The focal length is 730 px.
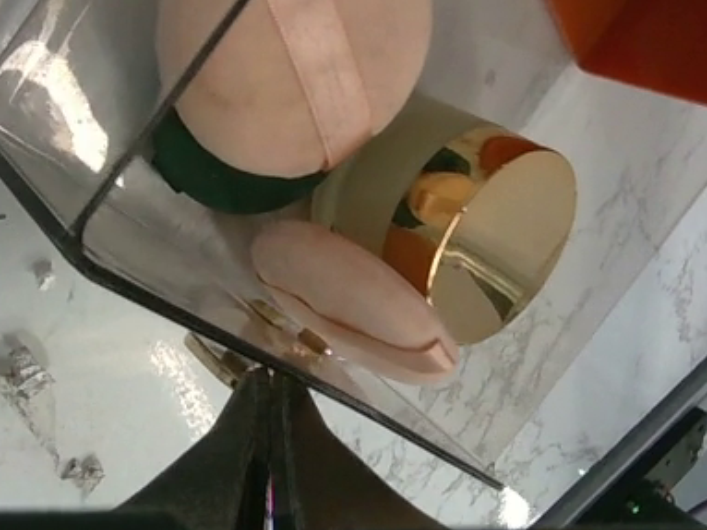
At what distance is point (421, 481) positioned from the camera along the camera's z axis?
330 millimetres

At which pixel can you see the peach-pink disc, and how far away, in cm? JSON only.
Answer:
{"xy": [296, 2], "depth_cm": 14.0}

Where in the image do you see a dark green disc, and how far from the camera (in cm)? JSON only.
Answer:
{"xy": [213, 174], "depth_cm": 16.5}

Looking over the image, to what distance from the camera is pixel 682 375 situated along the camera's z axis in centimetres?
50.9

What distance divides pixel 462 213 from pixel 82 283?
3.62 inches

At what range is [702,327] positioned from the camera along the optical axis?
1.605ft

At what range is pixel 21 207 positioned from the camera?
0.152 metres

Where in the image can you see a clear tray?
(28, 150)

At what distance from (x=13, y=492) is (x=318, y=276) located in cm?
10.2

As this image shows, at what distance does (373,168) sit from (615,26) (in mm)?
121

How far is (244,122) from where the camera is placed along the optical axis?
0.489ft

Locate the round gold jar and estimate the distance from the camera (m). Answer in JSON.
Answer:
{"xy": [471, 215], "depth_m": 0.173}

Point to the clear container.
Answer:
(47,104)

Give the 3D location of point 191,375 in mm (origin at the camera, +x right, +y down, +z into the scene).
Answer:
(-47, 32, 207)

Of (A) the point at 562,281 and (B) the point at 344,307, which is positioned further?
(A) the point at 562,281

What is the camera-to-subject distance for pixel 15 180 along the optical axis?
0.487 ft

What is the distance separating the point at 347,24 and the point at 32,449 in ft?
0.431

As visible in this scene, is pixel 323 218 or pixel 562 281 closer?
pixel 323 218

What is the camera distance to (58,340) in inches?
6.77

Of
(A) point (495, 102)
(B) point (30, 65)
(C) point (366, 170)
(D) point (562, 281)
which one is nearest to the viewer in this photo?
(B) point (30, 65)

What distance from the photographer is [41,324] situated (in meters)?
0.167

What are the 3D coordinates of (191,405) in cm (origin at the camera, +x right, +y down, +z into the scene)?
(-4.9, 4.2, 21.2)
